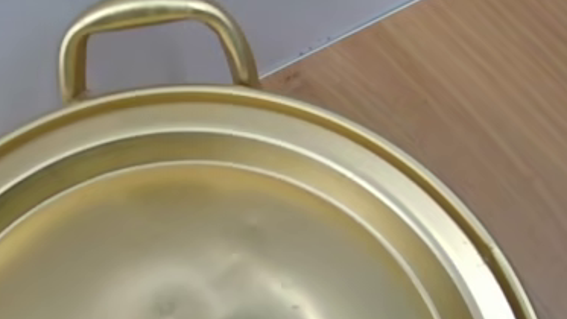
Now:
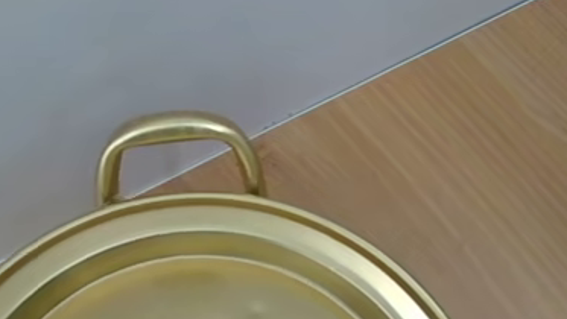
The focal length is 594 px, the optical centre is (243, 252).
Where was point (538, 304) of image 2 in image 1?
out of view
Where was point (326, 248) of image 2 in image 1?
[341, 152]
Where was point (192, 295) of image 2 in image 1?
[177, 209]
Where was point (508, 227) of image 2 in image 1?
out of view
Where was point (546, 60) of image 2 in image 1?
out of view
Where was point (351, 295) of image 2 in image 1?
[372, 207]
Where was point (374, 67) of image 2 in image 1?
out of view
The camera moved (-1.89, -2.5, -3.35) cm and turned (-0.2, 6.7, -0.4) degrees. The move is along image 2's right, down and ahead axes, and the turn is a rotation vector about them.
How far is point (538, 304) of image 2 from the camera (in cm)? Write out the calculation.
In image 1: out of view, so can't triangulate
Depth ≈ 26.1 cm
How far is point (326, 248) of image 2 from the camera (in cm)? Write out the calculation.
In image 1: (341, 152)
Lens distortion: small
With the camera's turn undone = (341, 152) rotated by (0.2, -6.7, 0.4) degrees = (271, 152)
Shift in y = 152 - 248 = -96 px
Pixels from centre = 152 - 252 = -100 px
Depth = (focal length * move down - pixels from centre * move ahead) / shift = (594 * (-2.5) - (-100) * (-3.35)) / (-96) = (-1485 - 335) / (-96) = -1820 / (-96) = 19.0 cm
